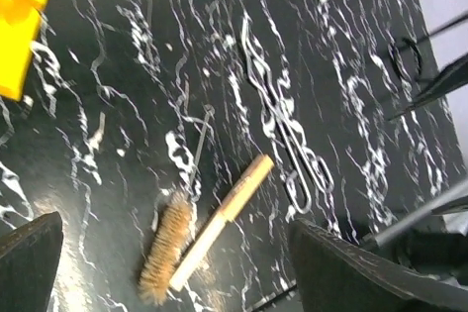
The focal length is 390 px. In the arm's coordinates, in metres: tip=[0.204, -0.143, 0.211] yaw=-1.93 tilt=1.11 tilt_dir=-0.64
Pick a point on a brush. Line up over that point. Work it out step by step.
Brush: at (172, 234)
Spot straight below the gripper: (60, 231)
Gap right in the picture: about 0.097 m
Gap up in the picture: about -0.001 m
Picture right, in the arm's axes = (cos(yaw), sin(yaw)) = (cos(-1.93), sin(-1.93)) = (-0.352, -0.936)
Picture up, in the arm's axes = (-sin(yaw), cos(yaw)) = (0.936, -0.352)
Move = gap right * picture right + gap up * picture up = 0.097 * (-0.352, -0.936) + (-0.001) * (0.936, -0.352) = (-0.035, -0.090) m
New position = tip + move = (0.204, -0.143) + (-0.035, -0.090) = (0.169, -0.233) m
Distance to move = sqrt((-0.035)^2 + (-0.090)^2) = 0.097 m
Lined up already (within 0.02 m)? 0.097 >= 0.02, so no
